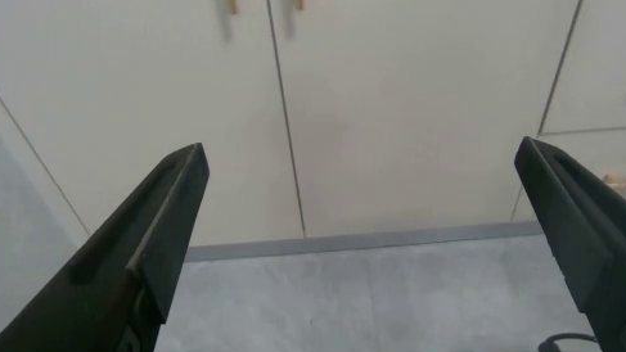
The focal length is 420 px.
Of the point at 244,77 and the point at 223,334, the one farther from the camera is the point at 223,334.
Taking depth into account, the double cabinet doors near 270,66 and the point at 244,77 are 4.0 centimetres apart.
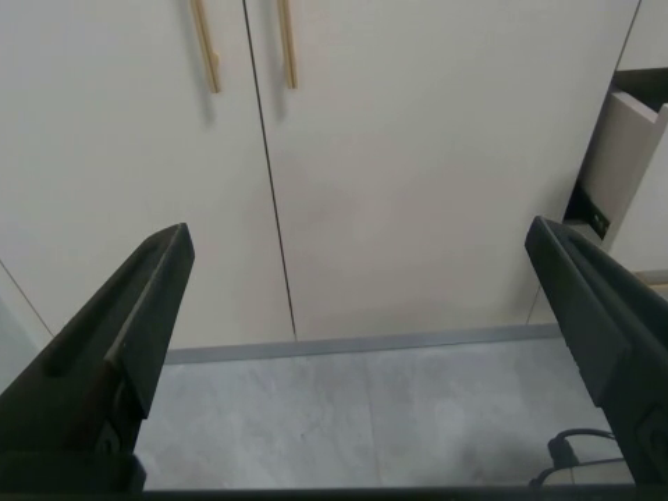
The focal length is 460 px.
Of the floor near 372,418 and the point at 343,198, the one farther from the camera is the floor near 372,418.
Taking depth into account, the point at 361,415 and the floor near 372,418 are 1.9 centimetres apart.
